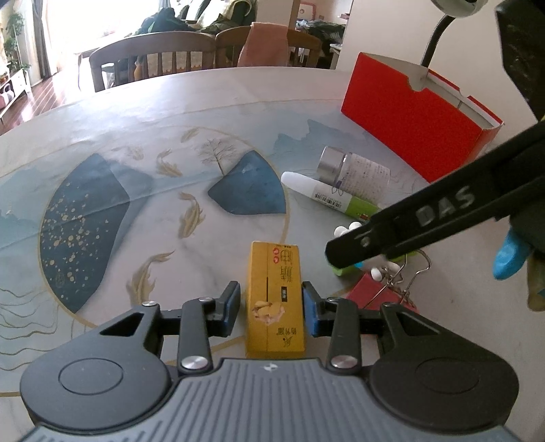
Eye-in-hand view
Input: At what distance from the camera does the yellow box @ x=275, y=306 appear? Answer in millimetres.
Output: 130 millimetres
Input: What distance separates the worktop @ x=136, y=119 from the camera? Answer in millimetres.
Output: 287 millimetres
Input: How far from the camera would you say the spot at pixel x=274, y=321 is? Answer in millimetres.
Output: 126 millimetres
Input: I want the one farther from the camera, the spot at pixel x=68, y=299 or the spot at pixel x=216, y=173.
Output: The spot at pixel x=216, y=173
Input: How far away from the viewer does the spot at pixel x=292, y=173 sit? Answer in millimetres.
Output: 232 millimetres
Input: Find the distance between the spot at pixel x=160, y=185 and the camera. Answer in millimetres.
Output: 220 millimetres
Input: Any idea how far the yellow box @ x=275, y=306 is from the worktop @ x=136, y=119? Answer in millimetres.
Output: 304 millimetres
